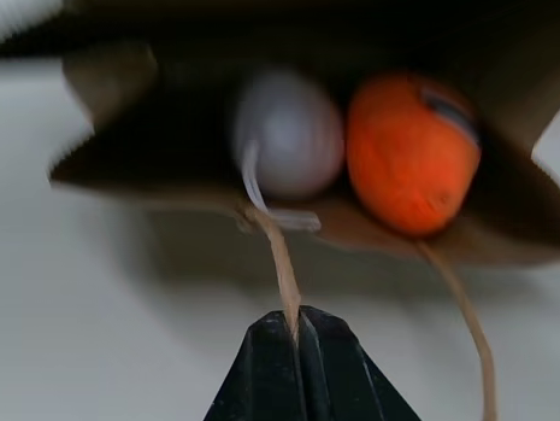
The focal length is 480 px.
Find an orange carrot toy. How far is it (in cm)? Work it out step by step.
Pixel: (412, 135)
Edges: (379, 217), (436, 83)
Size in the image = √((436 - 379)² + (217 - 83)²) = 146 px
Actual size ≈ 5.7 cm
Distance = focal length × actual size / size in the image = 480 × 5.7 / 146 = 18.7 cm
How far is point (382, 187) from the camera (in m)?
0.181
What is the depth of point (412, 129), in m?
0.174
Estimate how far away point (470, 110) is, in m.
0.182
